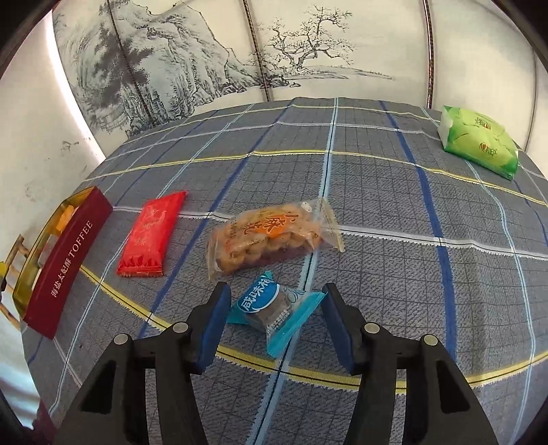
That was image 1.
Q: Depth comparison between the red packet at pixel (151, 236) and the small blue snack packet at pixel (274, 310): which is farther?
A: the red packet
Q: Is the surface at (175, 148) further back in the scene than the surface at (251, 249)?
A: yes
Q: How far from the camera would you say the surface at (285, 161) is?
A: 23.7 centimeters
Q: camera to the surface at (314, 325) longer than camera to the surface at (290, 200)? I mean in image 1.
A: no
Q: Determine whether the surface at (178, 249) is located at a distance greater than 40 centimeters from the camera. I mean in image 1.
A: no
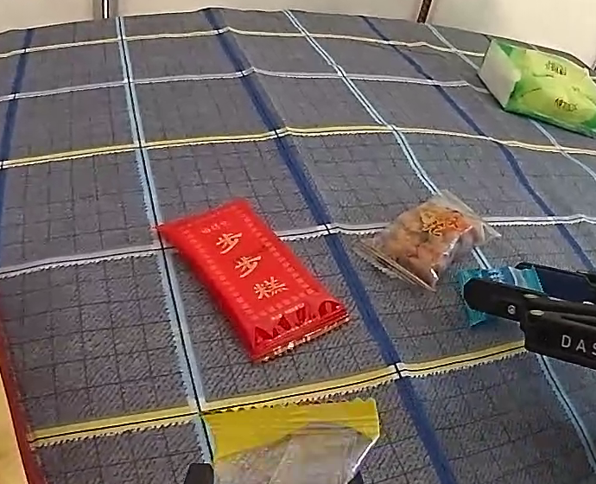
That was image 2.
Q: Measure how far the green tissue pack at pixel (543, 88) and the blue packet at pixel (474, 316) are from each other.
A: 34.6 centimeters
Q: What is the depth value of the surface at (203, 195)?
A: 34.9 centimeters
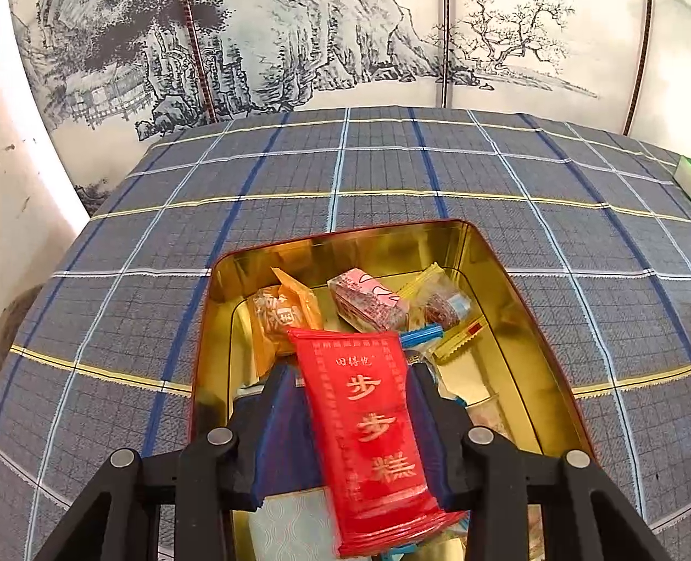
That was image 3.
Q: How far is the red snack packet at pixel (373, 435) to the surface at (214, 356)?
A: 10.4 centimeters
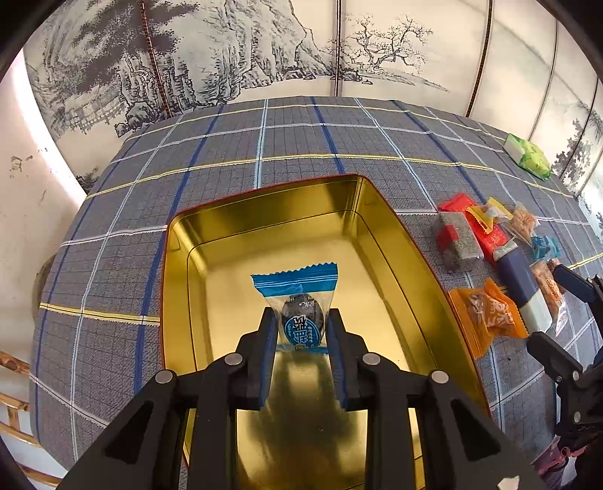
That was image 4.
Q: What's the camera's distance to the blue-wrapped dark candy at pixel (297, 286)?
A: 11.4 centimeters
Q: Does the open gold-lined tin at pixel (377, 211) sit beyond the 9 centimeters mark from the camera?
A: yes
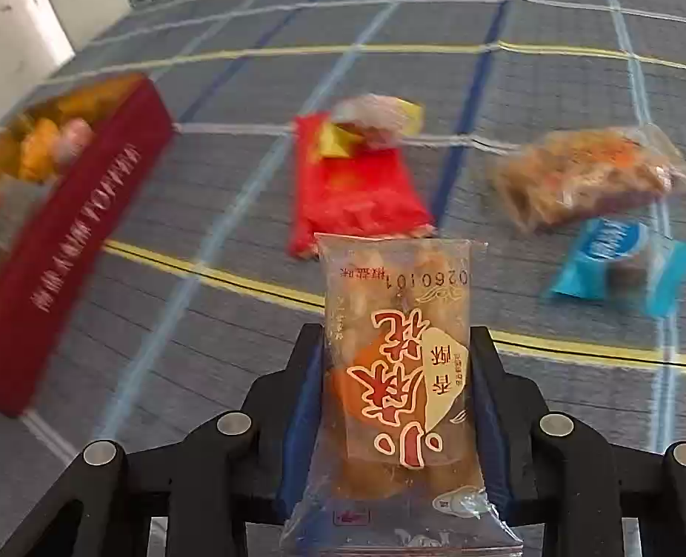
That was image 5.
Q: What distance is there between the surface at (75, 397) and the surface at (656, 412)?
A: 24.2 centimeters
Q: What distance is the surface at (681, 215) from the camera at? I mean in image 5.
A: 16.4 centimeters
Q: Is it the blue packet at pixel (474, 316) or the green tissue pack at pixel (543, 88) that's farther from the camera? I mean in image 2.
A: the green tissue pack
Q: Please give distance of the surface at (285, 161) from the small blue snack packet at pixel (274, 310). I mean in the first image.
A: 18.3 centimeters
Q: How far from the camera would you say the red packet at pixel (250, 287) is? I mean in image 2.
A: 28.3 centimeters
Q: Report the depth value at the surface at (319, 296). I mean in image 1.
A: 10.6 centimeters
